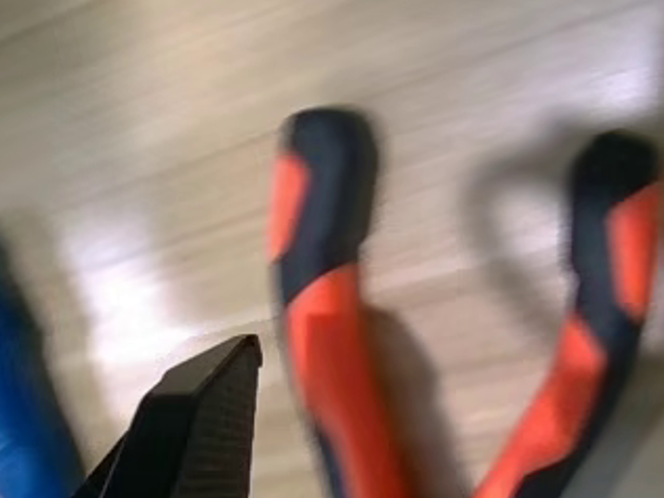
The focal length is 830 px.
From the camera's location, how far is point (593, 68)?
15.1cm

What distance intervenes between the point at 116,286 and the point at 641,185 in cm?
12.2

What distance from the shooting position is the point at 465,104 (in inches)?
6.37

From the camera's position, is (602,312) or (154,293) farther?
(154,293)

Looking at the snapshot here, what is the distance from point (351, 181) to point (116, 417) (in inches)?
3.42

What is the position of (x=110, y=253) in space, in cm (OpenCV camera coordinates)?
(-5.0, 0.1, 20.0)

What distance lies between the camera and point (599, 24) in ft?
0.492

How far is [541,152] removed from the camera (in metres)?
0.157

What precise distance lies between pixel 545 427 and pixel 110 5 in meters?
0.130

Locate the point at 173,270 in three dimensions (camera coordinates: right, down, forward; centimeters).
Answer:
(-3.5, 0.5, 19.4)

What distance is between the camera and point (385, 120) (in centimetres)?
16.9

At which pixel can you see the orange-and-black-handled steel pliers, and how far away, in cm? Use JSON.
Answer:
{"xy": [366, 429], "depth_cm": 16.9}

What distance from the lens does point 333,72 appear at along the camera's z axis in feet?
0.565

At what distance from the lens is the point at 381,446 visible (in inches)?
6.67

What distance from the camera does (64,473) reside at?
0.208 metres

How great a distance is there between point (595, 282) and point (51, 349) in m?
0.135
